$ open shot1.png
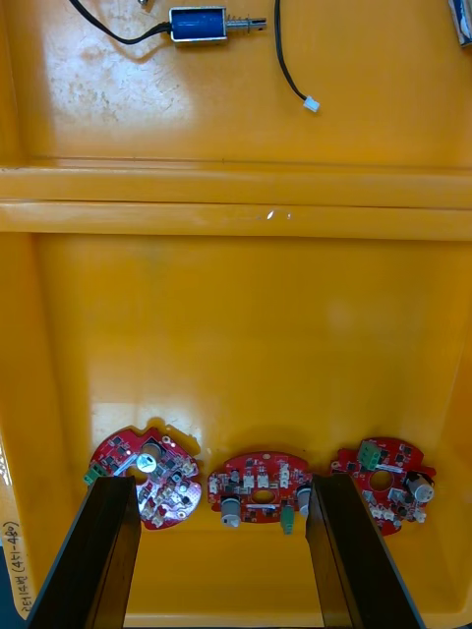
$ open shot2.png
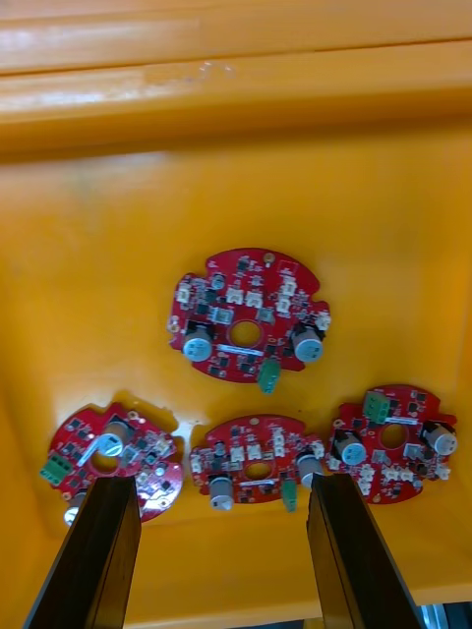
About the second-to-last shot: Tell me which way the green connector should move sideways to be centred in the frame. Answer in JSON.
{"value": "left"}

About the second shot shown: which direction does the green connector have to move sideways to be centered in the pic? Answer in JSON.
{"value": "right"}

